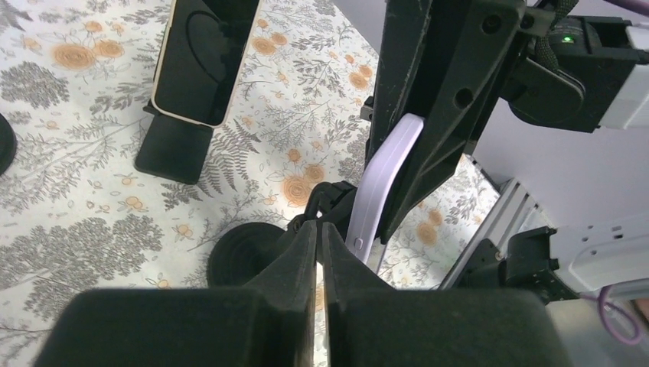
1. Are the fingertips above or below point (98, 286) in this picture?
The fingertips appear above point (98, 286) in the picture.
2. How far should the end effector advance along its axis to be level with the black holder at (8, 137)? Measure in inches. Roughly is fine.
6 inches in the pointing direction.
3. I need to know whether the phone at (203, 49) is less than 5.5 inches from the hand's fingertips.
nope
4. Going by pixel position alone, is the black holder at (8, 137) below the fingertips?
Nope.
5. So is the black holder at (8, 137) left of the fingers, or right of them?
Left, I think.
